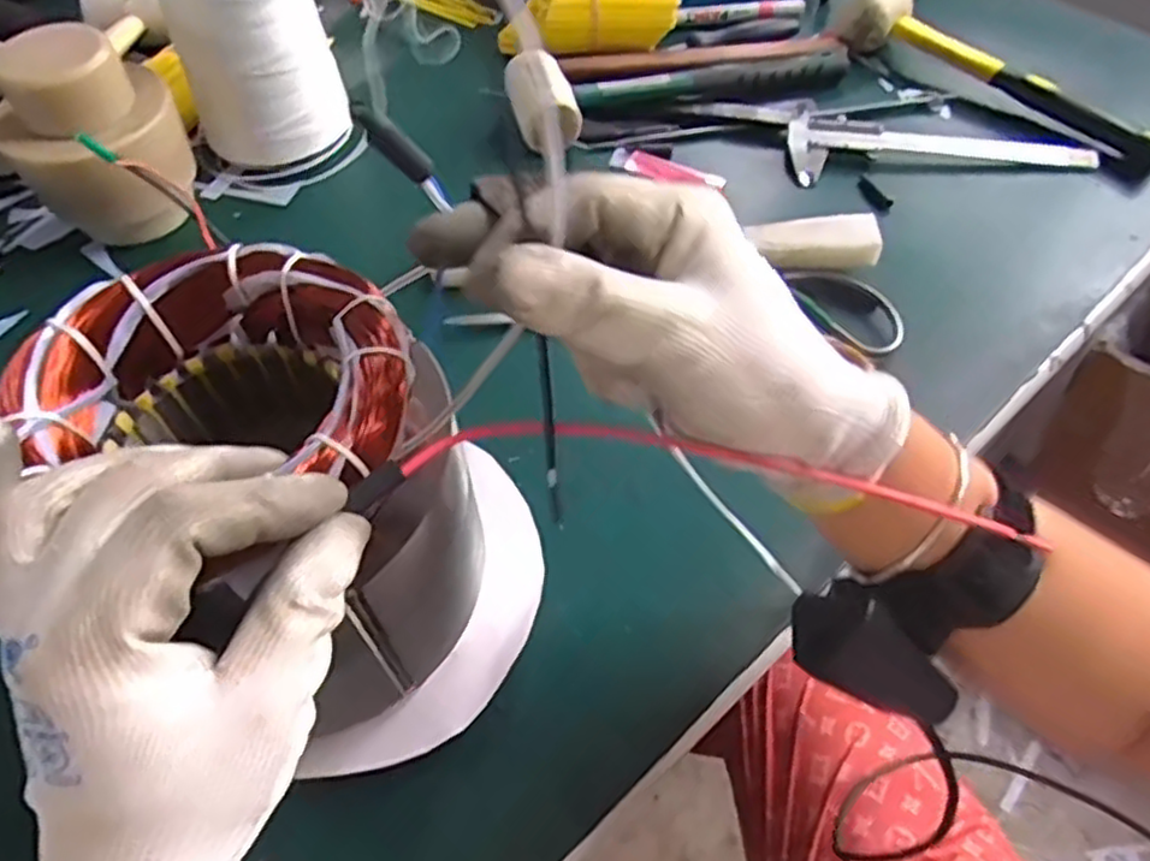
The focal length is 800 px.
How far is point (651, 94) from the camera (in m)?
0.626
